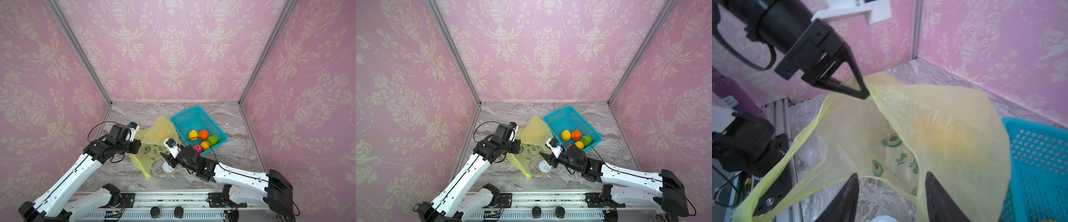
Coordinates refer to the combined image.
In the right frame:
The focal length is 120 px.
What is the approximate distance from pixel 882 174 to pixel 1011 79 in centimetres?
56.4

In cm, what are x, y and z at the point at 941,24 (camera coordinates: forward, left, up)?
(61.6, -24.9, 38.8)

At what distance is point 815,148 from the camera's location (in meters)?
0.361

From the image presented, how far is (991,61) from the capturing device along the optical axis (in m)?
0.502

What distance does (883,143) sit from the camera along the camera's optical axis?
365 millimetres

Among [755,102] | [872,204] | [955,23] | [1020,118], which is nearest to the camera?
[872,204]

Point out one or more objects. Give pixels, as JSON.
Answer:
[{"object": "plastic bag", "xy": [943, 125]}, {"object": "orange glow", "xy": [943, 138]}, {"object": "bright-yellow handle strip", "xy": [804, 138]}]

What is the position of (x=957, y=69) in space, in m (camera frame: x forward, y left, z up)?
(0.634, -0.335, 0.185)

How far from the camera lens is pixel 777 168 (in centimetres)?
15.3

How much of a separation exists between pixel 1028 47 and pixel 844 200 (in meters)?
0.626

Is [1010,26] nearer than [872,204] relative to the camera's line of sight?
No

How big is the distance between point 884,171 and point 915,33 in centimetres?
72.3

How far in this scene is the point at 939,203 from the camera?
68 millimetres

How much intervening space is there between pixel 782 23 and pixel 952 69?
0.693 meters

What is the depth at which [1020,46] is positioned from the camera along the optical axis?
0.419 m

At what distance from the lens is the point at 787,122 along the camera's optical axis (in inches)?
17.22

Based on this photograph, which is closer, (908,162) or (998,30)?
(908,162)

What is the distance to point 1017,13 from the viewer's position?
0.398 m
